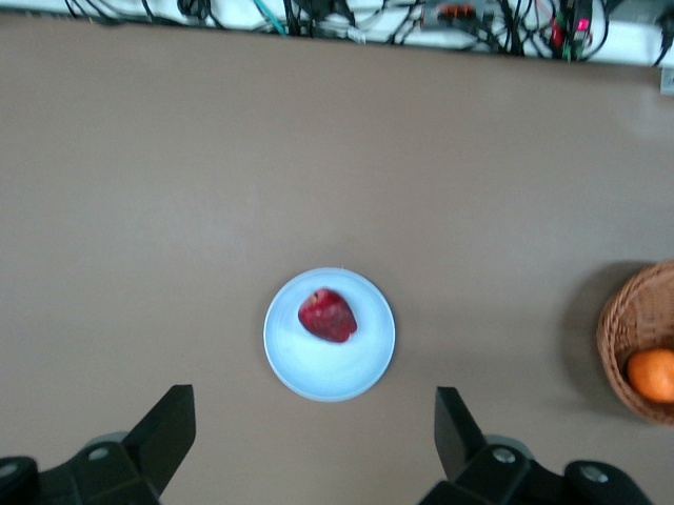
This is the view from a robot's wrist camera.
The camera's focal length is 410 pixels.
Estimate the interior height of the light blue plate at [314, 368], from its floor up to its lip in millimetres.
16

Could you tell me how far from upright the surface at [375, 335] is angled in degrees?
74

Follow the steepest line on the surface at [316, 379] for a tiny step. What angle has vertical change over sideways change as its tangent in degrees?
16

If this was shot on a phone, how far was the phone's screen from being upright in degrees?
88

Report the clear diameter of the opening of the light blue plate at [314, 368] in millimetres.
190

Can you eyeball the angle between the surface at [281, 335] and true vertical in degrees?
72

